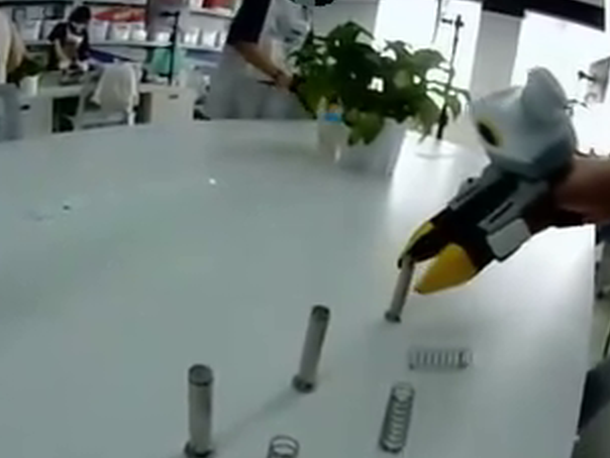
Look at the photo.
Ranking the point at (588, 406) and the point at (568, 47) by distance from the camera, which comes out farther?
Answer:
The point at (568, 47).
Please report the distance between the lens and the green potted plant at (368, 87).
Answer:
Approximately 84.9 centimetres.
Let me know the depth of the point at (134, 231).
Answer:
Approximately 45.6 centimetres.
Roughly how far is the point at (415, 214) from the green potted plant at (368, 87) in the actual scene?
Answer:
Approximately 32.2 centimetres.
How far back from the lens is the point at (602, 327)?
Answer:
Approximately 229.3 centimetres.
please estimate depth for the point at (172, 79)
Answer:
Approximately 370.7 centimetres.
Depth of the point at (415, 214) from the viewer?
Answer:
Approximately 68.0 centimetres.
